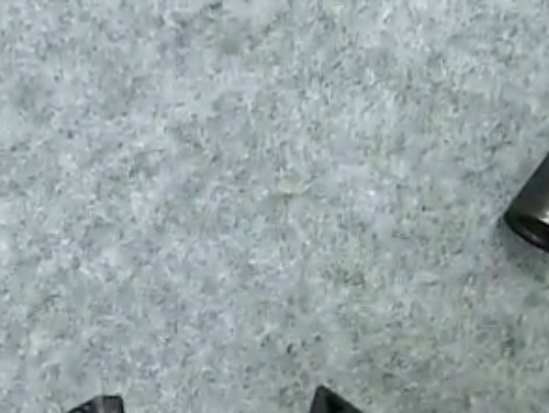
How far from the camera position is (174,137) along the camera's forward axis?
7.37 inches

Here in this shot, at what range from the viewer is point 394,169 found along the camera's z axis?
0.201 metres

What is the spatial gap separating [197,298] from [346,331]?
0.036m

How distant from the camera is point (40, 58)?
18.0cm

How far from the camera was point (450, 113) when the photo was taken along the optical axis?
0.672 feet

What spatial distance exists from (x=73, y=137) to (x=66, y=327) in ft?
0.136

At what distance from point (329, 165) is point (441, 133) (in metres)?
0.028

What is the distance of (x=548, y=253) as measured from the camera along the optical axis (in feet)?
0.689

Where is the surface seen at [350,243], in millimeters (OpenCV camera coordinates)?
(17, 9, 197)

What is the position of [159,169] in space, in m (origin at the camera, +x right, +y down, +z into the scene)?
(-0.025, -0.008, 0.186)

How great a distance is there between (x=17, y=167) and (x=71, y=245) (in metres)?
0.020

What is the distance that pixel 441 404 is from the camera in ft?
0.661

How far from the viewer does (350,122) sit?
7.80 inches

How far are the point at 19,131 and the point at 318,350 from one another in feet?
0.270

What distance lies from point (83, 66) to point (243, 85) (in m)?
0.036

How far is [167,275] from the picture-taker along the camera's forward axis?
0.185 meters

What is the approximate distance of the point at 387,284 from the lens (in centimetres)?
19.9

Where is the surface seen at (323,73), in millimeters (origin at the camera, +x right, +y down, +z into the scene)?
(11, -29, 197)
